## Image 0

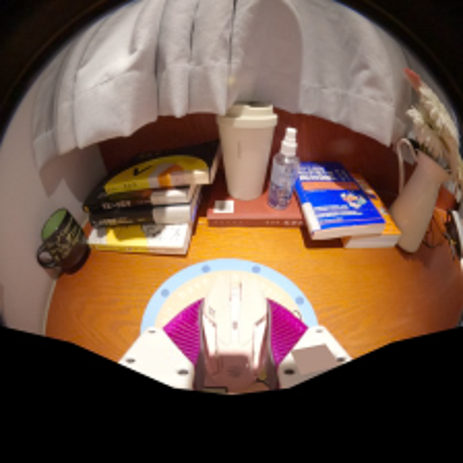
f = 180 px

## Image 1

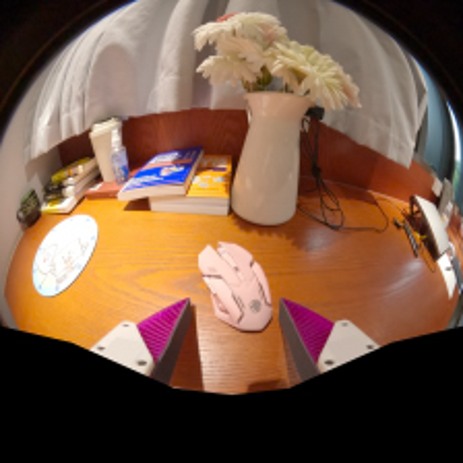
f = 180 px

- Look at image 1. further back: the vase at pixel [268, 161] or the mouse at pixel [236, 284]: The vase.
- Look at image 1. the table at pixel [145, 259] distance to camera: 24.3 centimetres.
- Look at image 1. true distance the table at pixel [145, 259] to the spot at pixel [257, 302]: 17.1 centimetres.
